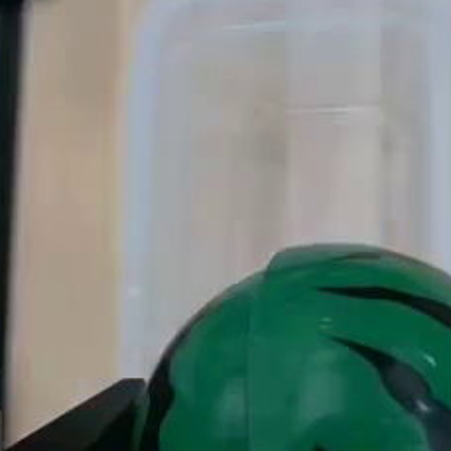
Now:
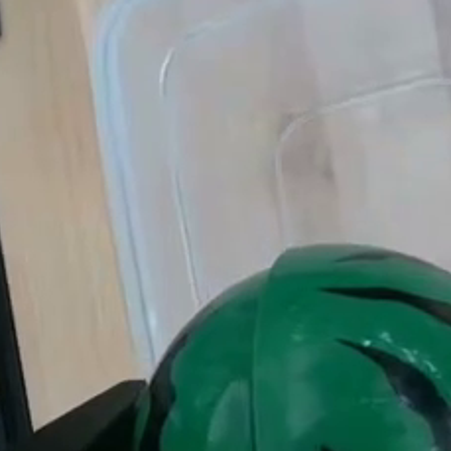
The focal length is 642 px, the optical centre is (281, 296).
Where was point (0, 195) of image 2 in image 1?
[26, 120]
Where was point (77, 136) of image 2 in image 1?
[99, 89]
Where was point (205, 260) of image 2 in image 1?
[176, 205]
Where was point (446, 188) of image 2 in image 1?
[363, 189]
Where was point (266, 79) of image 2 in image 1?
[253, 81]
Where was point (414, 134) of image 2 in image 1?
[349, 146]
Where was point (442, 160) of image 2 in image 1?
[364, 169]
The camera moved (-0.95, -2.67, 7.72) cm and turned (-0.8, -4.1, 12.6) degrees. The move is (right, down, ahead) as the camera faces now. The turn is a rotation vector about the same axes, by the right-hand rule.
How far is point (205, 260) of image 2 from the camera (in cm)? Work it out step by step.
Match in image 1: (176, 205)
Lens distortion: small
With the camera's turn undone = (176, 205) rotated by (0.8, 4.1, -12.6) degrees = (204, 217)
Shift in y = 217 - 260 = -43 px
Pixels from centre = 217 - 296 = -79 px
Depth = (focal length · move down - pixels from centre · move ahead) / shift = (642 · (-2.67) - (-79) · 7.72) / (-43) = (-1714.14 - (-609.88)) / (-43) = -1104.26 / (-43) = 25.7 cm
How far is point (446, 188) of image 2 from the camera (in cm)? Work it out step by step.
Match in image 1: (363, 189)
Lens distortion: small
With the camera's turn undone = (363, 189) rotated by (0.8, 4.1, -12.6) degrees = (383, 158)
Shift in x = 383 - 446 = -63 px
Pixels from centre = 383 - 281 = 102 px
Depth = (focal length · move right - pixels from centre · move ahead) / shift = (642 · (-0.95) - 102 · 7.72) / (-63) = (-609.9 - 787.44) / (-63) = -1397.34 / (-63) = 22.2 cm
